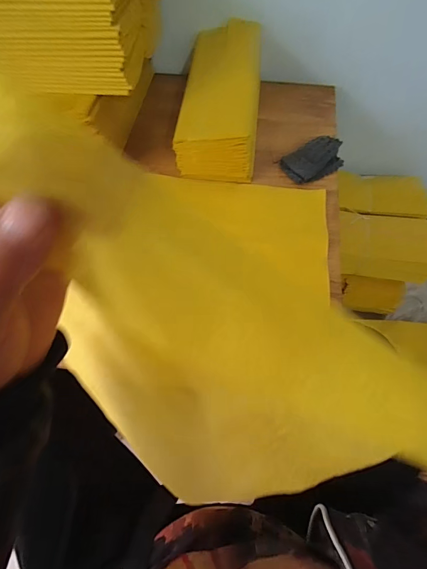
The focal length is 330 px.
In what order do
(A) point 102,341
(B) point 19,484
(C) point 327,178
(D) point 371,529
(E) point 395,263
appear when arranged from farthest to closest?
1. (E) point 395,263
2. (C) point 327,178
3. (A) point 102,341
4. (D) point 371,529
5. (B) point 19,484

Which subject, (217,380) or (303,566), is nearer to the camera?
(303,566)

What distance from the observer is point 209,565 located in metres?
0.250

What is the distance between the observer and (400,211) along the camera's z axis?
2.679ft

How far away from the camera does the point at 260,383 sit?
0.511 meters

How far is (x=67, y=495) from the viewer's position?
0.376m

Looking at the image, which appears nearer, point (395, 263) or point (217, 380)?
point (217, 380)

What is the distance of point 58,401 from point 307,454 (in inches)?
13.84

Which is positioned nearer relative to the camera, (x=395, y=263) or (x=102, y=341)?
(x=102, y=341)

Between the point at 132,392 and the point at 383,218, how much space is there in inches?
26.01

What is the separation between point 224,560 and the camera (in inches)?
10.10

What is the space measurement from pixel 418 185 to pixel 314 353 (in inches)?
22.79

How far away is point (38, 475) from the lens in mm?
384

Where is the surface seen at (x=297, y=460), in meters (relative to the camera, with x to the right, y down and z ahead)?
(0.123, 0.257, 0.475)

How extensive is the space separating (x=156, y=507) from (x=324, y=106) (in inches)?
29.55

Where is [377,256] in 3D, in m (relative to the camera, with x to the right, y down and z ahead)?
(0.380, -0.066, 0.757)

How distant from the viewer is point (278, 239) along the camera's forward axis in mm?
529

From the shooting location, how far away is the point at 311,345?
505 millimetres

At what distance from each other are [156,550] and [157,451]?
15.0 centimetres

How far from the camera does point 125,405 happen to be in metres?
0.456

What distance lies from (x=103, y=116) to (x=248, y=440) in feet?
1.829

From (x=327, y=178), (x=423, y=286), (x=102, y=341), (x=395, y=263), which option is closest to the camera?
(x=102, y=341)

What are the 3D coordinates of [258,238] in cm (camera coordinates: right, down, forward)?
(7.4, -7.6, 53.2)
